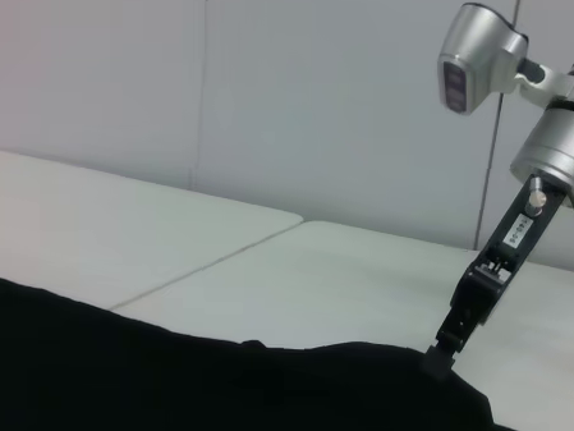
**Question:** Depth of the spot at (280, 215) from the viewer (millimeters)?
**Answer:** 933 millimeters

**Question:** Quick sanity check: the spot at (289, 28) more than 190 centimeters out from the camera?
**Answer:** nope

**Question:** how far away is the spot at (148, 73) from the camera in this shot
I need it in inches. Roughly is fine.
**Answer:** 40 inches

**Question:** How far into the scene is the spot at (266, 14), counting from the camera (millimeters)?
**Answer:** 919 millimeters

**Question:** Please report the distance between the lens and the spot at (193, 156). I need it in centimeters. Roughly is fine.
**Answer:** 101 centimeters

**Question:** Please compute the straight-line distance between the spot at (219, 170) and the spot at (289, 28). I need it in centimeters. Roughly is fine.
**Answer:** 20 centimeters

